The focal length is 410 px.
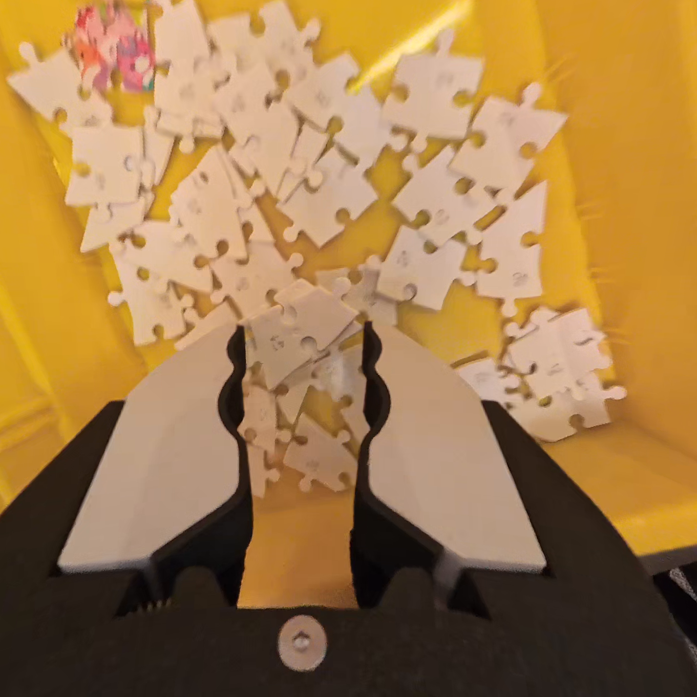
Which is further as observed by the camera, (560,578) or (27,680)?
(560,578)

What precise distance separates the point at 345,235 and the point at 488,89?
0.068m

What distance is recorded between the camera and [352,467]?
0.590ft

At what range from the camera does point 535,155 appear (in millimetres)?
155

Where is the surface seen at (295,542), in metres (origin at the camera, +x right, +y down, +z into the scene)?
(-0.023, 0.080, 0.166)

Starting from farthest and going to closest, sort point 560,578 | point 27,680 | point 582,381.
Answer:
point 582,381
point 560,578
point 27,680

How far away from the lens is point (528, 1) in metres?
0.145

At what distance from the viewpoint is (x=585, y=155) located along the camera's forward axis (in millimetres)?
148

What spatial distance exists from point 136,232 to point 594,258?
17.3 cm

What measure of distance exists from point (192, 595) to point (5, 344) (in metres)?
0.109

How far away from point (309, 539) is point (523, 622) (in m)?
0.124

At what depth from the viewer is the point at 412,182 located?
153 millimetres

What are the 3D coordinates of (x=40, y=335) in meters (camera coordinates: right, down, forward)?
(-0.104, -0.004, 0.128)

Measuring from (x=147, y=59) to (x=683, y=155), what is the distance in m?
0.169

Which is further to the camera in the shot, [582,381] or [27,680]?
[582,381]

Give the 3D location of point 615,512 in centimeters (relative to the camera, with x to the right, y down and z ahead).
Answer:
(8.2, 5.1, 13.7)

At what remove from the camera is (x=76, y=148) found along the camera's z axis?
14.7cm

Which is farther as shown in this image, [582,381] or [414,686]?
[582,381]

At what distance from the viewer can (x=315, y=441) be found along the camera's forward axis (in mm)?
177

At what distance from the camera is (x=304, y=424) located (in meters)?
0.175

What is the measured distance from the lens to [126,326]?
169 millimetres

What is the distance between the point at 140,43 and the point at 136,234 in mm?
66

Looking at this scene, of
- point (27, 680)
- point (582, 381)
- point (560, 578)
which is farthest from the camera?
point (582, 381)
